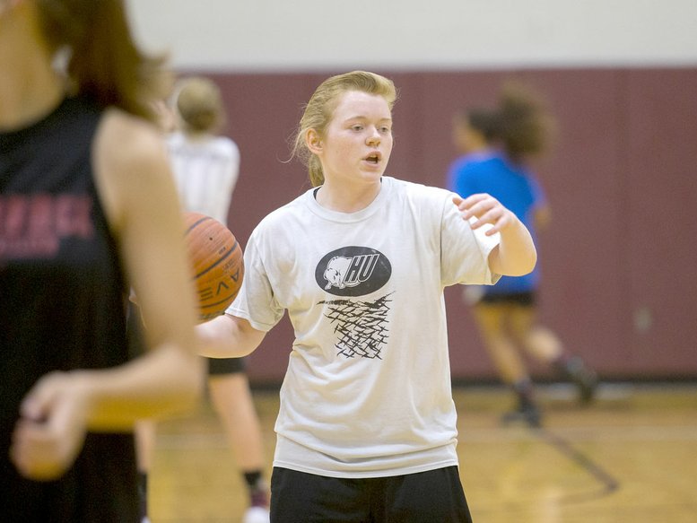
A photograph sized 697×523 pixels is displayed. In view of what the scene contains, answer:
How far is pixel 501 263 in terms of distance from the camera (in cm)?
511

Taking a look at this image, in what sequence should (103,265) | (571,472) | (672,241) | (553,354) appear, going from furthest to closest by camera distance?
(672,241) → (553,354) → (571,472) → (103,265)

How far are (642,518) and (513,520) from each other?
572 mm

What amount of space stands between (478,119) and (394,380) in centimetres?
971

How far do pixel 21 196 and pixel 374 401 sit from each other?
242 centimetres

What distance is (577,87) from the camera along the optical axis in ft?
54.3

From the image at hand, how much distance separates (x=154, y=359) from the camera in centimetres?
256

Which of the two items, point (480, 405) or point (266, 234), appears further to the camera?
point (480, 405)

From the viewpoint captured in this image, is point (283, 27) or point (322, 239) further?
point (283, 27)

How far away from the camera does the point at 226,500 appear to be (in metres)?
10.3

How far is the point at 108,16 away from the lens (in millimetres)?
2668

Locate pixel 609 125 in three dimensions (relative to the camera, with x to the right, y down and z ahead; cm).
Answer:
(206, -108, 1650)

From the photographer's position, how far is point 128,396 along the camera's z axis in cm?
249

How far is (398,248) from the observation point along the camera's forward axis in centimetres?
516

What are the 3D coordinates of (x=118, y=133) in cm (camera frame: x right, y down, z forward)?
(-30, -17, 269)

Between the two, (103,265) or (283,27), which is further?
(283,27)

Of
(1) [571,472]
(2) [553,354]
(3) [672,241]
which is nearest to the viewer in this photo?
(1) [571,472]

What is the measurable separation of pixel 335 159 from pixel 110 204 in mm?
2777

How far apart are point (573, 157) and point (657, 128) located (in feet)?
2.29

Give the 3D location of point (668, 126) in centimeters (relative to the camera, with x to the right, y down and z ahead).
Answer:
(253, -107, 1651)

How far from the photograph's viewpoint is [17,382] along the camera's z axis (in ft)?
8.92

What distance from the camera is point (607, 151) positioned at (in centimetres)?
1648

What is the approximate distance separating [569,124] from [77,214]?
1415cm
